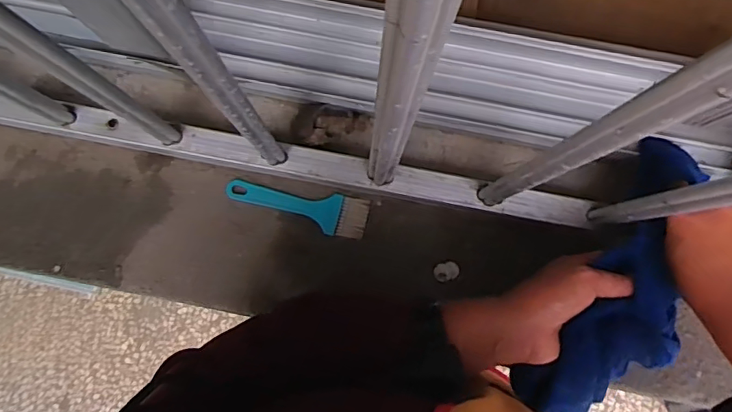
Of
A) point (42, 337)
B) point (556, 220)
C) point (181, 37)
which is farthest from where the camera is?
point (42, 337)

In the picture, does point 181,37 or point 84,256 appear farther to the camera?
point 84,256

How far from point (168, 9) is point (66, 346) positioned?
1.398 m

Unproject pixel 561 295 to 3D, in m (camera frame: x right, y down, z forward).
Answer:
(0.155, 0.071, 0.417)

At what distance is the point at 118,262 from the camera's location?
0.531m

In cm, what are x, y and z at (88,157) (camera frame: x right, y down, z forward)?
(-30.2, -5.3, 55.5)

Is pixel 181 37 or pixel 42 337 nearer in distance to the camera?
pixel 181 37

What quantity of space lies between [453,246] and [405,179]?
0.089m

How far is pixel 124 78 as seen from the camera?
566 millimetres

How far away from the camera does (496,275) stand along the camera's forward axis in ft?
1.783

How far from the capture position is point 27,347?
1.336 m

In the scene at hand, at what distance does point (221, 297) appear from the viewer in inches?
21.21

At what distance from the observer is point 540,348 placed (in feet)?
1.395

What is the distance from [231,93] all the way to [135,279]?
0.308 meters

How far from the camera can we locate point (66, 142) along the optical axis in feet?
1.796

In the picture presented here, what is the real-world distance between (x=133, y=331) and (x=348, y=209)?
3.473 feet

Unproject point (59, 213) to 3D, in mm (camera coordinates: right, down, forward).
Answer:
(-324, 8, 540)

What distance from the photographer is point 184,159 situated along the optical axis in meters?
0.537

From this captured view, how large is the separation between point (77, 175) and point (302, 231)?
0.250m

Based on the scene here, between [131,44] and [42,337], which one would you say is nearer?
[131,44]

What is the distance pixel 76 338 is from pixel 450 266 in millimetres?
1195

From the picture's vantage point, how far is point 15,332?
4.392 ft

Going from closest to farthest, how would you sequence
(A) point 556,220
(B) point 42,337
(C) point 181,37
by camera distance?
(C) point 181,37
(A) point 556,220
(B) point 42,337
